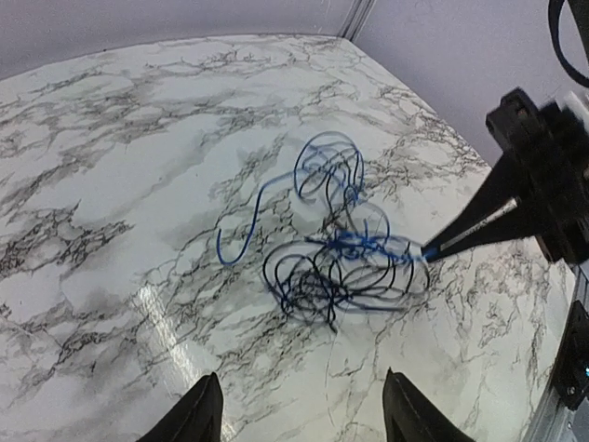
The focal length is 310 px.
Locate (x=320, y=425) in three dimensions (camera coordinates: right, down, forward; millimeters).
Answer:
(18, 142, 186)

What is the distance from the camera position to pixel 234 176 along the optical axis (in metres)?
0.293

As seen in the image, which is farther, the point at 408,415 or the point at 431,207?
the point at 431,207

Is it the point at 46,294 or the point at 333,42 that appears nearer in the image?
the point at 46,294

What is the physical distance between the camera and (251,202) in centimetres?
28.1

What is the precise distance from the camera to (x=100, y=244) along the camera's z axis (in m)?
0.212

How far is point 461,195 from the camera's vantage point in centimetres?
40.0

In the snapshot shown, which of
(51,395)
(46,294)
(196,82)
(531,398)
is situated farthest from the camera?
(196,82)

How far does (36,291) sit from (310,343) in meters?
0.211

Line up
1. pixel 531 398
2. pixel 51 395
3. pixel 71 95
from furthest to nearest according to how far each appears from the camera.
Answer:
pixel 71 95 → pixel 531 398 → pixel 51 395

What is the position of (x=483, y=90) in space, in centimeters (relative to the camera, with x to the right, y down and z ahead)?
(36.4, -25.4, 49.7)

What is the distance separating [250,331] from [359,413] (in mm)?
102

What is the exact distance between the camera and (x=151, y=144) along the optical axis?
284mm

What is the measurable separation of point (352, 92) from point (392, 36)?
0.281 m

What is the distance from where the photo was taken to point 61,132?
259 mm

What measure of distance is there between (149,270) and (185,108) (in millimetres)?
202

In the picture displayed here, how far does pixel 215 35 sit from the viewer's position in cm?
46.2

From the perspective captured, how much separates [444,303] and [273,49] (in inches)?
18.28

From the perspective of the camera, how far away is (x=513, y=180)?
131 millimetres

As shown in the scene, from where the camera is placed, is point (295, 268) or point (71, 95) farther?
point (71, 95)

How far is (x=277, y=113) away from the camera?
370 mm

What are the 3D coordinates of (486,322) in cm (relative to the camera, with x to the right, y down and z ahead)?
(20.6, 10.8, 28.2)

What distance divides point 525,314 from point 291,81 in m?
0.451
